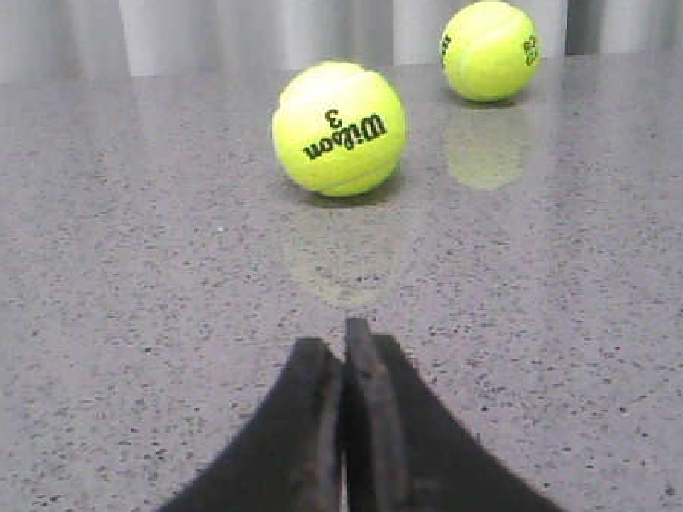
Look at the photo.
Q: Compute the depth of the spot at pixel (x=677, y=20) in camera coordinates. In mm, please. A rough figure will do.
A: Approx. 653 mm
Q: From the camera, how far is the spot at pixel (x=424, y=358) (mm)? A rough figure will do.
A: Approx. 260 mm
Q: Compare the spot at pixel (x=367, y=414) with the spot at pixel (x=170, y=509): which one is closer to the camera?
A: The spot at pixel (x=170, y=509)
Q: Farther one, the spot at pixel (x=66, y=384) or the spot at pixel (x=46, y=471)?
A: The spot at pixel (x=66, y=384)
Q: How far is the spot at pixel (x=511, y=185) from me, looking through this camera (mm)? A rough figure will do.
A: Approx. 392 mm
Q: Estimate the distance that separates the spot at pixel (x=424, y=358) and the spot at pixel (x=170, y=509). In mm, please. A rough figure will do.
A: Approx. 193 mm
